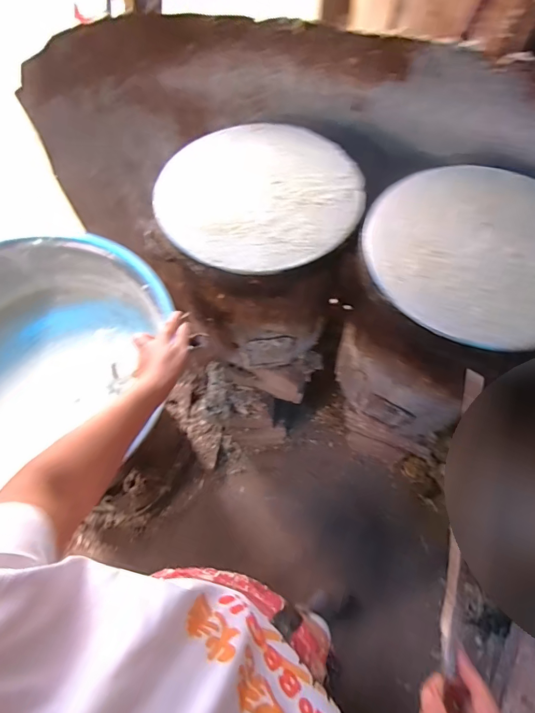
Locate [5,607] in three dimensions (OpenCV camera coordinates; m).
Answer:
(-0.119, 0.114, 0.185)

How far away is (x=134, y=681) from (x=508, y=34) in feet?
3.81

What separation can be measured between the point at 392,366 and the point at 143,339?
1.557 ft

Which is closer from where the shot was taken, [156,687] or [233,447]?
[156,687]

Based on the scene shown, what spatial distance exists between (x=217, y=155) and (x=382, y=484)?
3.625ft

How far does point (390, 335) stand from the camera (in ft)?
2.47

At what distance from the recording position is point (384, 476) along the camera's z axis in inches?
53.31

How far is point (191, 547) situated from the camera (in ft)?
4.37

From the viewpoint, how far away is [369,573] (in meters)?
1.30

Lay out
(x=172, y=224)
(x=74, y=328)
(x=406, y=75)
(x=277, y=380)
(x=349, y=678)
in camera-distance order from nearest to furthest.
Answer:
1. (x=172, y=224)
2. (x=406, y=75)
3. (x=74, y=328)
4. (x=277, y=380)
5. (x=349, y=678)

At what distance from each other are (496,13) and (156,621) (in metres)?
1.13

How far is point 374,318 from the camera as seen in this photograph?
77.2cm

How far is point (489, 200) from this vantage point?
71.0cm

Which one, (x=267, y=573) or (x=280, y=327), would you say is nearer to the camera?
(x=280, y=327)

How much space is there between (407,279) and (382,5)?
5.659 ft

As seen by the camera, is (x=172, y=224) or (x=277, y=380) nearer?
(x=172, y=224)

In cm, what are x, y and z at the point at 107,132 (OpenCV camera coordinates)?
(-38.2, -53.4, 96.6)

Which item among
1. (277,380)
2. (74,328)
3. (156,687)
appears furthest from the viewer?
(277,380)

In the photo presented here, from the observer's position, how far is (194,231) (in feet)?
2.27

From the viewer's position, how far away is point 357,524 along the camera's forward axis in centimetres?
136.2

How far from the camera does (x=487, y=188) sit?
28.59 inches

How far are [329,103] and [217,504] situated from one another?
3.920 ft

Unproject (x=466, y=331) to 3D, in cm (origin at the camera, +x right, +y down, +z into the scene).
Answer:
(30.1, -3.8, 61.4)
